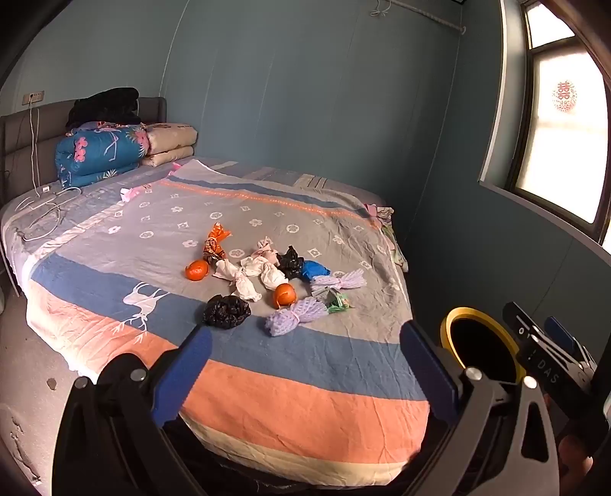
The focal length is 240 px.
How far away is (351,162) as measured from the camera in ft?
5.741

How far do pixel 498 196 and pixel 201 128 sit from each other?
2349 millimetres

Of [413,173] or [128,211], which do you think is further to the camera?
[413,173]

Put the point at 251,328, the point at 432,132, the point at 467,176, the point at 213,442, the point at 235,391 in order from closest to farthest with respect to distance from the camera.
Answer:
the point at 213,442 → the point at 235,391 → the point at 251,328 → the point at 467,176 → the point at 432,132

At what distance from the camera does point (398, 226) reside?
1.897m

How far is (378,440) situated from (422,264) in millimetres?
1366

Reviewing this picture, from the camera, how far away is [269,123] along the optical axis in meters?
1.724

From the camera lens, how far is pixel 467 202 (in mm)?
974

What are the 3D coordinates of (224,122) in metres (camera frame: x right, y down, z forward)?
(-0.738, -1.246, 1.775)

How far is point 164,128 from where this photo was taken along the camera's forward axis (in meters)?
1.461

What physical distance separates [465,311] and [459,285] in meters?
0.519

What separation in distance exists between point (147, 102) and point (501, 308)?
298.1 centimetres

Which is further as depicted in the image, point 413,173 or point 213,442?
point 413,173

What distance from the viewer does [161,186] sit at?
0.899 meters

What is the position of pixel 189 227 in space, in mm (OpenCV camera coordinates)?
(-379, -105, 699)

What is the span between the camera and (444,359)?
77 millimetres

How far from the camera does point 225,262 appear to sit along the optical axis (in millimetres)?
541
